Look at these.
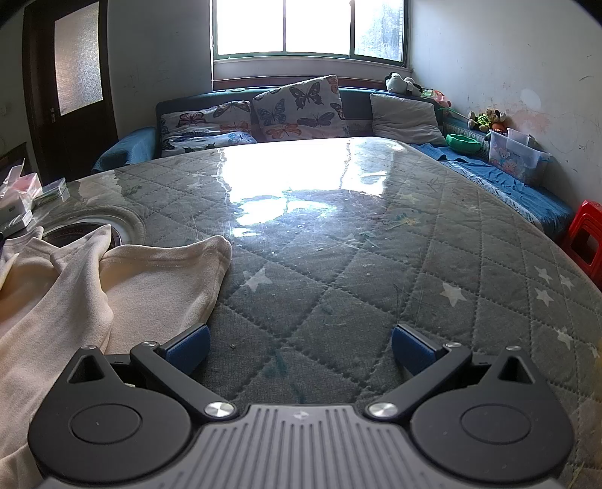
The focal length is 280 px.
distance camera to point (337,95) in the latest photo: 1.72 m
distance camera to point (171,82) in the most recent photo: 1.54 m
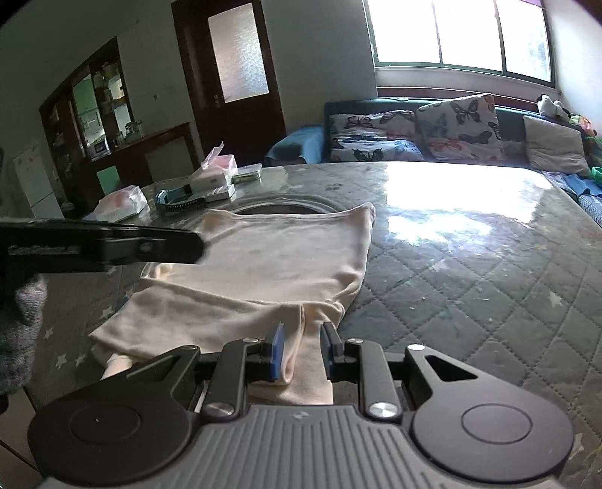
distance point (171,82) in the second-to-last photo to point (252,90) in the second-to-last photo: 0.61 m
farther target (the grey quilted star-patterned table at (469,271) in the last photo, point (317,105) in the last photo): point (317,105) in the last photo
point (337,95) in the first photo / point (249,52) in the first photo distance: 1.17 m
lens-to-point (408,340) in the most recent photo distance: 0.22 m
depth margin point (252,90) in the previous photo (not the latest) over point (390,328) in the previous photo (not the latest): 1.51 m
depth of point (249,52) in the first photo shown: 2.09 m
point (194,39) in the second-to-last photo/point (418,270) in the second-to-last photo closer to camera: point (418,270) in the second-to-last photo
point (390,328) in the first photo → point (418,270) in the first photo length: 0.07 m
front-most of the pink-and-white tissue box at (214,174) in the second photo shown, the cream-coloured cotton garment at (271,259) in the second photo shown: the cream-coloured cotton garment
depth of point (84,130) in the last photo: 3.02 m
